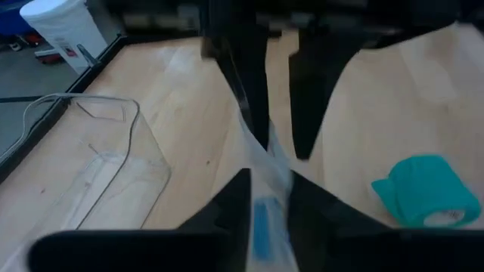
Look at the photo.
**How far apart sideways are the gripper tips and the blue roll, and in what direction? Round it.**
Something like 14 centimeters to the right.

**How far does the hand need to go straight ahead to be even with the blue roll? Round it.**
7 centimeters more.

